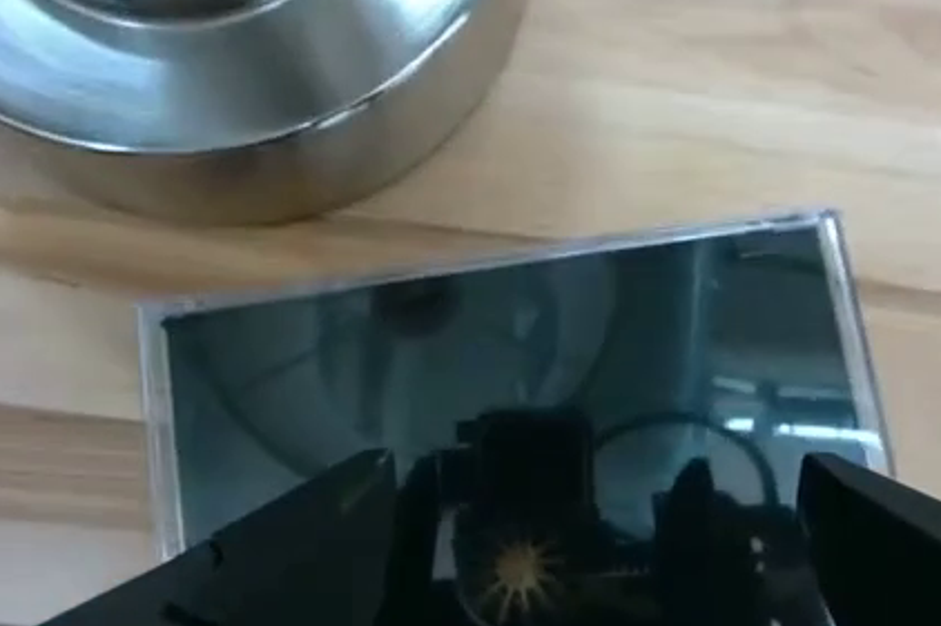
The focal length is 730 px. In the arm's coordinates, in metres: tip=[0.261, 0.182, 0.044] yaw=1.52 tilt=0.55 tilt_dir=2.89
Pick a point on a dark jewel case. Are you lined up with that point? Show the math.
Dark jewel case: pixel (511, 428)
Where the gripper would land: (563, 488)
Error right in the picture ≈ -0.011 m
Error up in the picture ≈ 0.012 m
Picture right, in the arm's axes = (cos(yaw), sin(yaw)) = (cos(1.52), sin(1.52)) = (0.051, 0.999)
Picture up, in the arm's axes = (-sin(yaw), cos(yaw)) = (-0.999, 0.051)
Move = error right × picture right + error up × picture up = -0.011 × (0.051, 0.999) + 0.012 × (-0.999, 0.051) = (-0.013, -0.010) m
New position = tip + move = (0.261, 0.182) + (-0.013, -0.010) = (0.248, 0.172) m
Length of the move = √((-0.013)² + (-0.010)²) = 0.016 m
Lined up (within 0.02 m)? 0.016 < 0.02, so yes
